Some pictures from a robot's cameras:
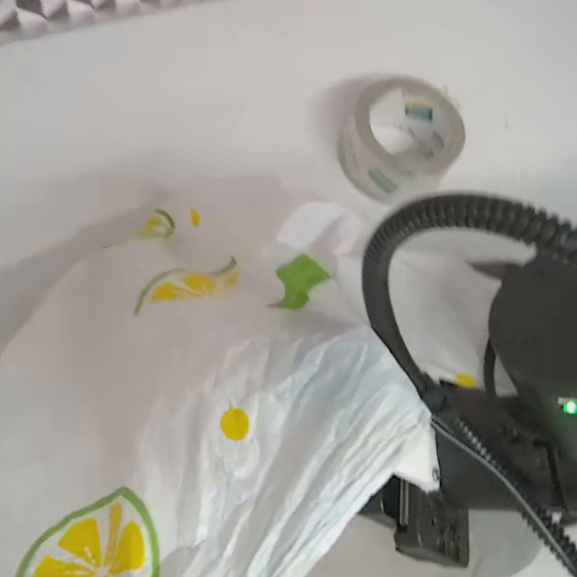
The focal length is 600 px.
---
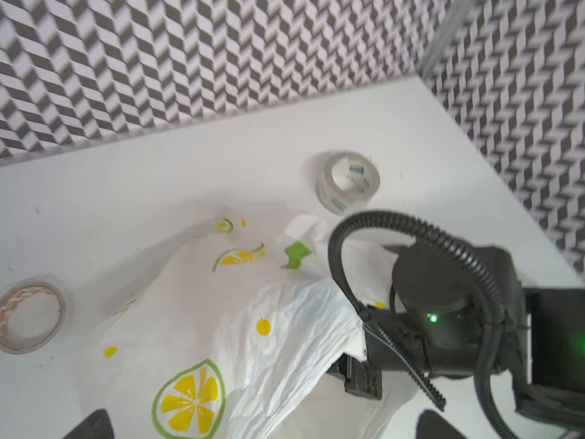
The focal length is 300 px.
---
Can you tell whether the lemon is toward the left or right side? left
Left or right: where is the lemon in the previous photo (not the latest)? left
